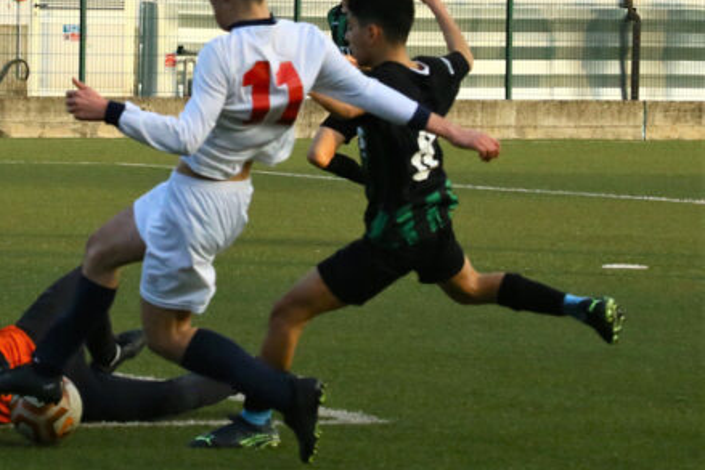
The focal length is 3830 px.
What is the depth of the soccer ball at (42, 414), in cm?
1163.3
